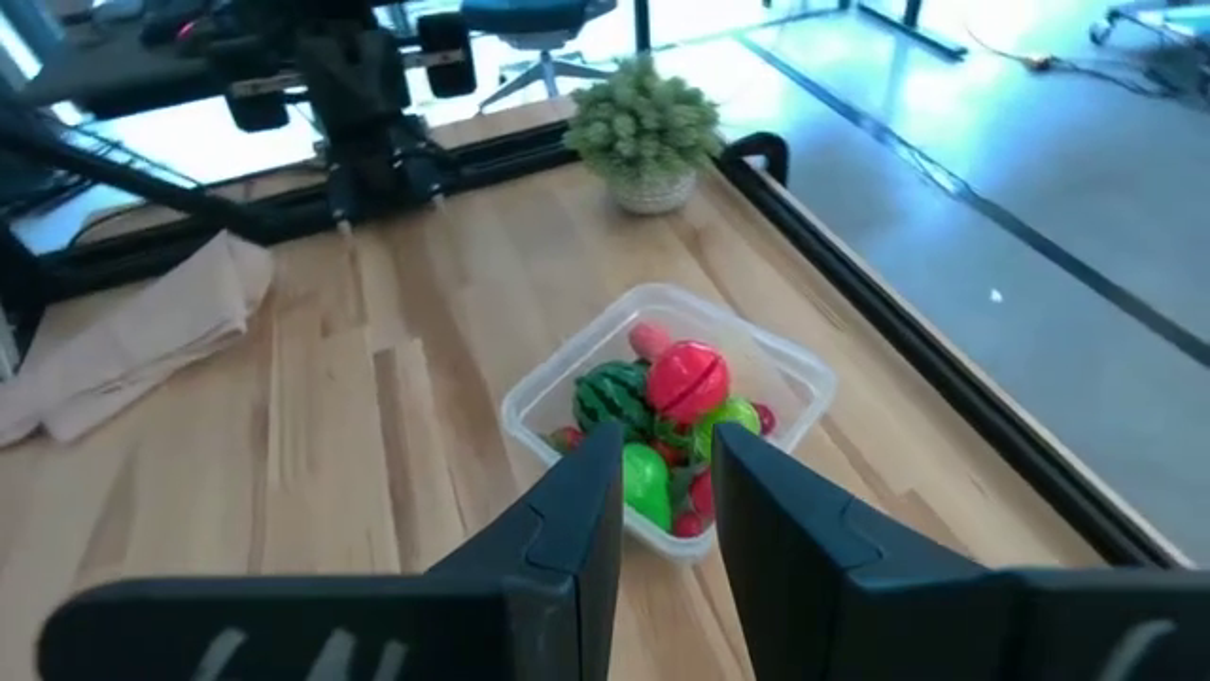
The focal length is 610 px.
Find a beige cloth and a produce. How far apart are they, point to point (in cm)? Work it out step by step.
Beige cloth: at (133, 330), depth ≈ 54.6 cm
Produce: at (672, 400), depth ≈ 40.2 cm
Gap across the image ≈ 47.3 cm
Depth gap = 54.6 − 40.2 = 14.4 cm
Total distance = √(gap across the image² + depth gap²) = √(47.3² + 14.4²) = 49.4 cm
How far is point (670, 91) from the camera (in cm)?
58.2
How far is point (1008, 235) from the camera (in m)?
2.06
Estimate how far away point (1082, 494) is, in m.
0.39
